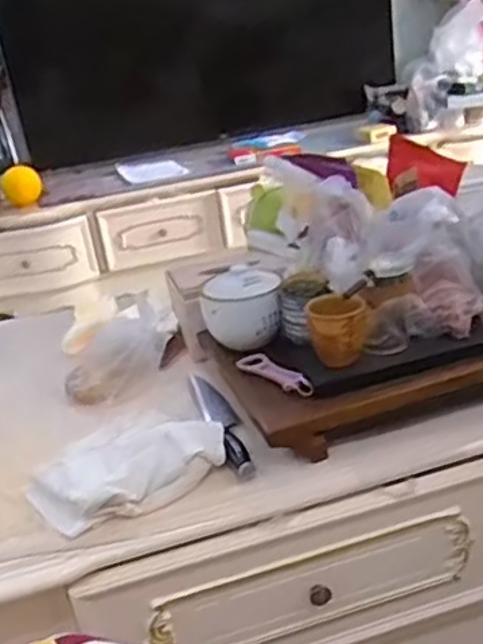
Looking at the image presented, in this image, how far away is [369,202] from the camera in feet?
3.879

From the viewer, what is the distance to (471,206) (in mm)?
1221

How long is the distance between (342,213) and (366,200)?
1.66 inches

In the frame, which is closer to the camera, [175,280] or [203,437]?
[203,437]

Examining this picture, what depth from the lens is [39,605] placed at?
2.881 ft

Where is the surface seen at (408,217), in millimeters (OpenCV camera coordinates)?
(228, -142, 1053)

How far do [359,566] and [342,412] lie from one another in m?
0.212

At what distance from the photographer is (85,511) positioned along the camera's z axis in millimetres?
871

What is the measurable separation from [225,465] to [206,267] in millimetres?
467

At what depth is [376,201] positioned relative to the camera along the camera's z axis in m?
1.220

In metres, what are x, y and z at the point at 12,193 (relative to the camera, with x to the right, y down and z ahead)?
(-0.815, -0.456, 2.822)

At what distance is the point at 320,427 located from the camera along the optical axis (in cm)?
92.0

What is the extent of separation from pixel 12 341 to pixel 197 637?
26.57 inches

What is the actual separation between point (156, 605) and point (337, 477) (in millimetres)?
266

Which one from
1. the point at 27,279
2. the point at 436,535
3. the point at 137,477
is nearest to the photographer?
the point at 137,477

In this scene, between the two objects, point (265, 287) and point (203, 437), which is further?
point (265, 287)

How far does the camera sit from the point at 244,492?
91.9 cm

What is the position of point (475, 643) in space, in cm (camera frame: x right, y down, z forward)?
(36.0, 49.4, 113.8)

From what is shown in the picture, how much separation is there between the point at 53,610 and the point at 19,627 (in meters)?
0.042

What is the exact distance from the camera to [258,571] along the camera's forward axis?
93.4 centimetres

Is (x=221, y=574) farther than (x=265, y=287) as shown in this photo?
No

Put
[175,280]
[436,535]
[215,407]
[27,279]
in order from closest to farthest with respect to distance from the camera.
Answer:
1. [436,535]
2. [215,407]
3. [175,280]
4. [27,279]

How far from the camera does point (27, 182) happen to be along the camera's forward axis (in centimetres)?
283.8
